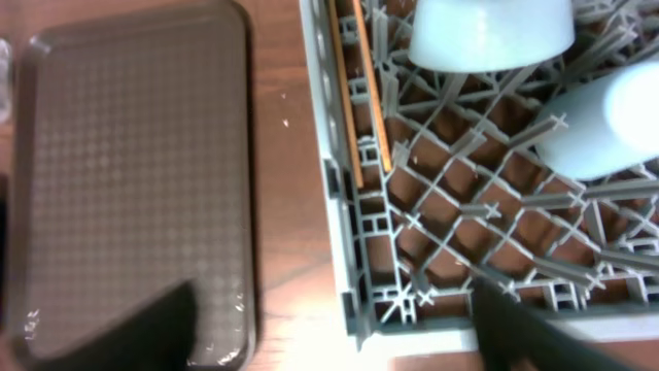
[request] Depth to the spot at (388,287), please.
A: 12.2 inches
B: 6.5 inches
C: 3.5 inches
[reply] A
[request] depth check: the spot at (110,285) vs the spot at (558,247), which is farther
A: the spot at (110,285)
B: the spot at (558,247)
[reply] A
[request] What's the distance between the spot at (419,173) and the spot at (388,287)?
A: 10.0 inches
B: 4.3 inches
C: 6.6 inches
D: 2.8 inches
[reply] B
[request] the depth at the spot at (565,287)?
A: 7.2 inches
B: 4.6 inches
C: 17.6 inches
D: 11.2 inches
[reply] D
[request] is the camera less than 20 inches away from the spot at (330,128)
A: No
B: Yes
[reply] B
